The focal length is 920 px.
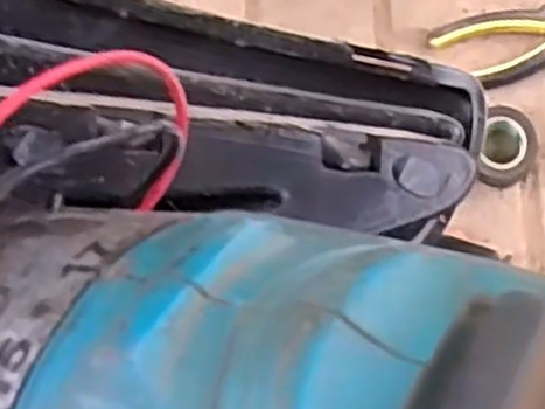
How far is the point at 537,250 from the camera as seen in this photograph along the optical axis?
62.5cm

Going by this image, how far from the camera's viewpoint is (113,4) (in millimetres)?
206

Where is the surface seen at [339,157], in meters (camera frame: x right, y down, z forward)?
(0.014, -0.010, 0.193)

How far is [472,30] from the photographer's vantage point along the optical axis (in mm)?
659

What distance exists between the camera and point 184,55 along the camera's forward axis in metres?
0.211

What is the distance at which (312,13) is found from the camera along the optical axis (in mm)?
691

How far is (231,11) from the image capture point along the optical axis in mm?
704

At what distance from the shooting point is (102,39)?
21.1cm

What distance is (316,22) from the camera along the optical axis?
27.10 inches

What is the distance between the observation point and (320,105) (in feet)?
0.679
